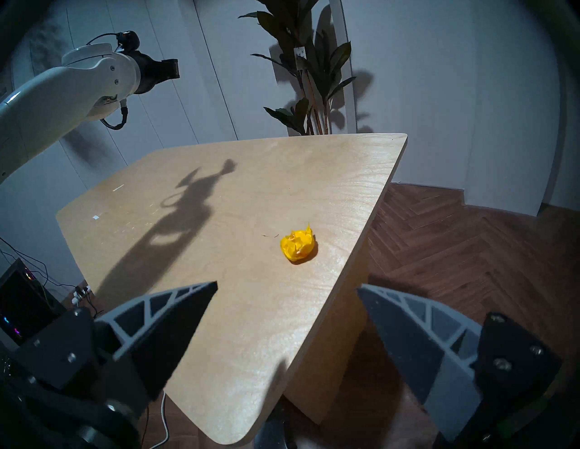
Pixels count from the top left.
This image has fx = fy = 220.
Side to side, the width of the yellow scrap seen at x=297, y=244 is about 3.9 centimetres.
The yellow scrap seen at x=297, y=244 has a depth from the camera of 23.5 centimetres.
